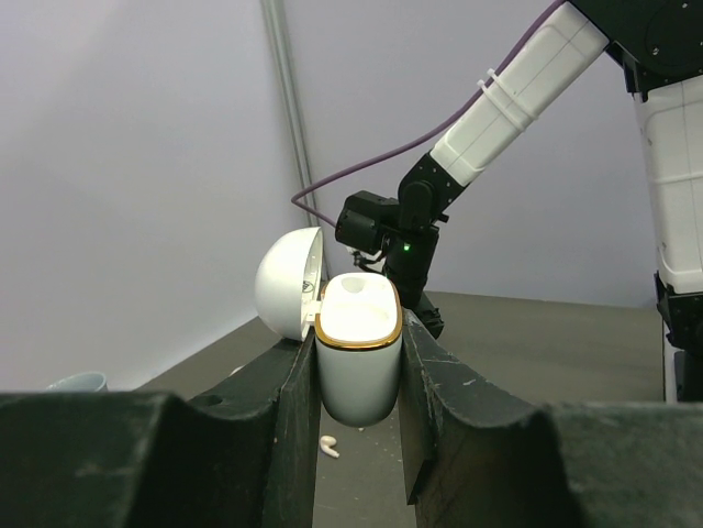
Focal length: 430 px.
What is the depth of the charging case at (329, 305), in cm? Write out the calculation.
True size ≈ 5.4 cm
Endpoints: (281, 237), (396, 398)
Size in the image = √((396 - 281)² + (398 - 237)²) = 198 px
Depth = focal length × true size / size in the image = 430 × 5.4 / 198 = 11.7 cm
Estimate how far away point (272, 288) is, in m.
0.106
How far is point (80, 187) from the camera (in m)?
0.644
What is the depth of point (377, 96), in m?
0.872
